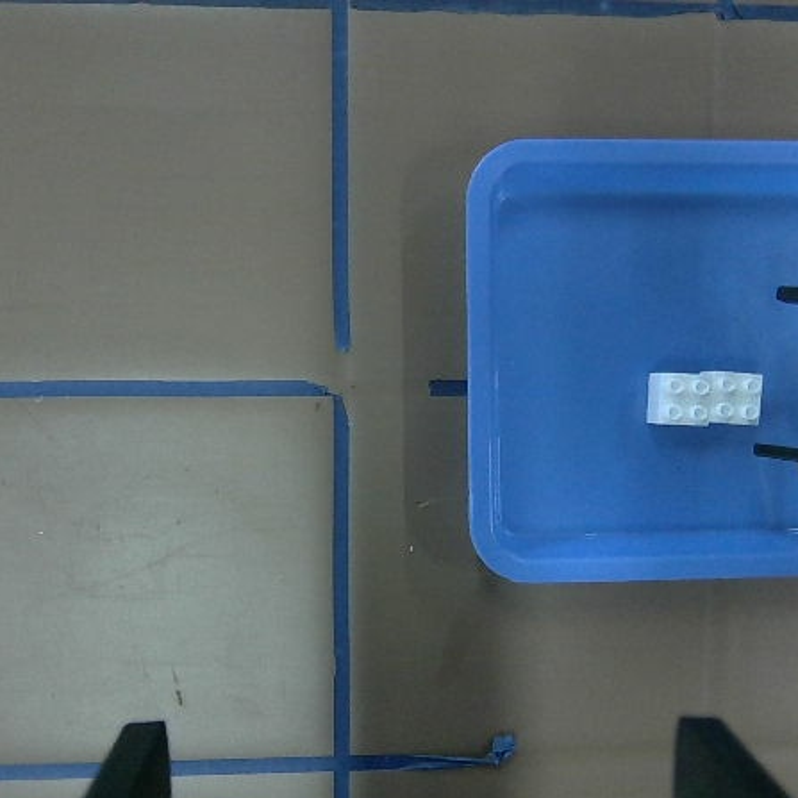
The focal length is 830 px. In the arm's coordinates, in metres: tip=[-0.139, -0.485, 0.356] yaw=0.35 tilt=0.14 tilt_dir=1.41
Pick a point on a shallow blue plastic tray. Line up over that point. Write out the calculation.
Shallow blue plastic tray: pixel (629, 259)
Spot straight below the gripper: (348, 527)
Offset right in the picture ≈ 0.183 m
Offset up in the picture ≈ 0.166 m
Picture right, in the arm's axes = (cos(yaw), sin(yaw)) = (cos(0.35), sin(0.35)) = (0.939, 0.343)
Picture up, in the arm's axes = (-sin(yaw), cos(yaw)) = (-0.343, 0.939)
Move = offset right × picture right + offset up × picture up = 0.183 × (0.939, 0.343) + 0.166 × (-0.343, 0.939) = (0.115, 0.219) m
New position = tip + move = (-0.139, -0.485) + (0.115, 0.219) = (-0.024, -0.266) m
Length of the move = √(0.115² + 0.219²) = 0.247 m
Lined up already (within 0.02 m)? 0.247 ≥ 0.02, so no
